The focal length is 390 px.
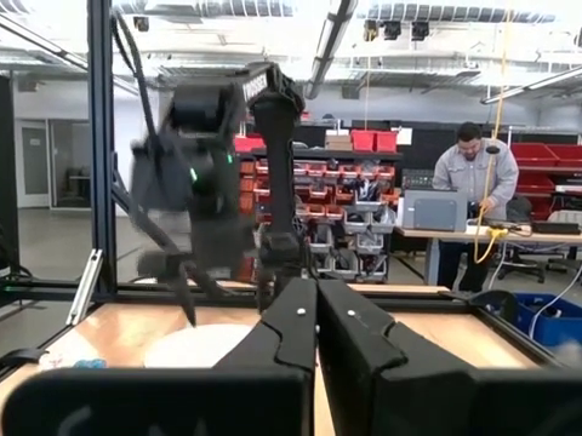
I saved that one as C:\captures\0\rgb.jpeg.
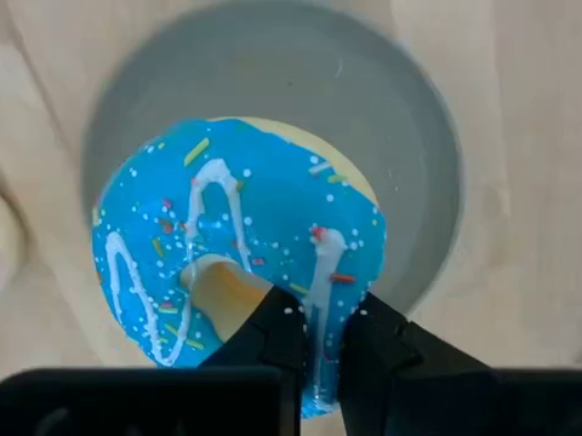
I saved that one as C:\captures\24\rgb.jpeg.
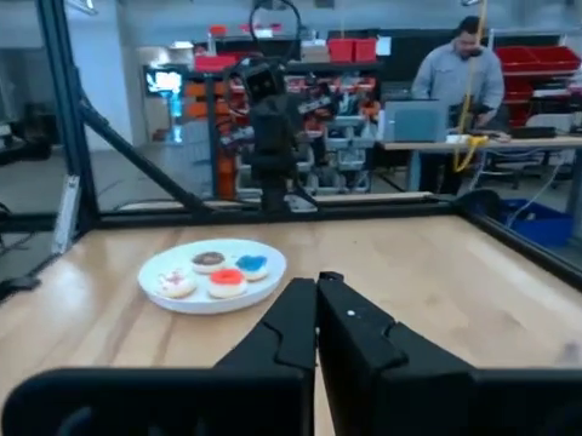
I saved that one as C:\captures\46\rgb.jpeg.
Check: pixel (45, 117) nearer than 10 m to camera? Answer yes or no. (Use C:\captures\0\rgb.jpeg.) yes
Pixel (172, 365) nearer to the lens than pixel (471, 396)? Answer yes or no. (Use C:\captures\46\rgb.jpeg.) no
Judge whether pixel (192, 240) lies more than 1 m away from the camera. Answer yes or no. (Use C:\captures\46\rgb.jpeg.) no
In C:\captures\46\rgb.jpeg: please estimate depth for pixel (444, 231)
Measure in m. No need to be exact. 0.7
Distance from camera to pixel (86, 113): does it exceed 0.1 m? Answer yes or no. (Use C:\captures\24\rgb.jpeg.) yes
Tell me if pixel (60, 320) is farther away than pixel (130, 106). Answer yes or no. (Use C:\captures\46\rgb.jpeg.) no
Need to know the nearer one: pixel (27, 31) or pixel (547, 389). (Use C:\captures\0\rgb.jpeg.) pixel (547, 389)
